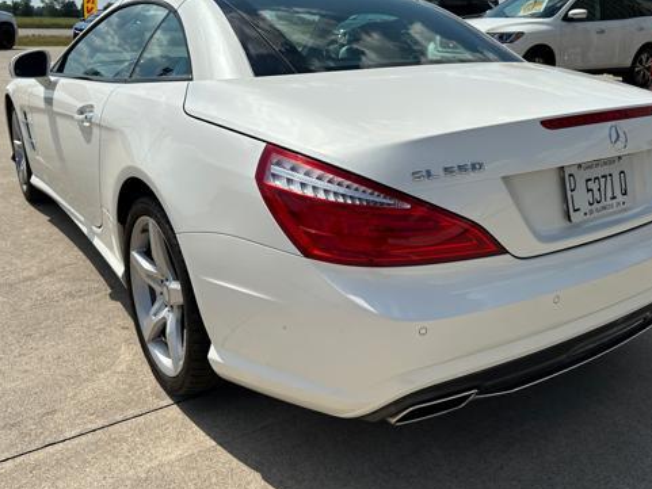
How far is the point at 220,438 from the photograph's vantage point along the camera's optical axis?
235cm

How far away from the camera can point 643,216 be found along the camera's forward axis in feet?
7.03

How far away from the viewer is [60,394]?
8.52 feet

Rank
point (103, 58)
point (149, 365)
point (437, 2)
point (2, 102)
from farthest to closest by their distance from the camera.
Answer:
point (437, 2)
point (2, 102)
point (103, 58)
point (149, 365)

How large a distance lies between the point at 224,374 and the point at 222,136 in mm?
714

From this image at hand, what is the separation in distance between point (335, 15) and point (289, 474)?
174cm

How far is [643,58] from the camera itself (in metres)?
11.5

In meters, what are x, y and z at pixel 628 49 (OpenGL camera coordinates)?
(5.07, 3.27, -11.21)

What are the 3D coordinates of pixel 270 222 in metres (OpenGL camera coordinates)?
(-0.14, 0.06, -1.79)

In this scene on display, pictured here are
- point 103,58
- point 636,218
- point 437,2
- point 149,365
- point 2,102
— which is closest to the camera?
point 636,218

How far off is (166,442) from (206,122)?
3.50 ft

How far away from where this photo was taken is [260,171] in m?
1.83

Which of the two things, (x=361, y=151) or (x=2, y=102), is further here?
(x=2, y=102)

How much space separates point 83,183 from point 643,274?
2388mm

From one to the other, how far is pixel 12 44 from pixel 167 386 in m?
25.4

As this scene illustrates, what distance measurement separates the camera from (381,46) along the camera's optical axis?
265cm

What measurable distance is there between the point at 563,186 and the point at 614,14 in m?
10.6

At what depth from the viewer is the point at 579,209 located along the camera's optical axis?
76.8 inches

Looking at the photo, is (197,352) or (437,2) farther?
(437,2)

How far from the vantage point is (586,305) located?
1.94m

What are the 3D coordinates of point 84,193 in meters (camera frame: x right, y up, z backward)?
(-1.11, 0.24, -3.20)

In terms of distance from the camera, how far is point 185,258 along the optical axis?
83.4 inches

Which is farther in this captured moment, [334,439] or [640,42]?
[640,42]
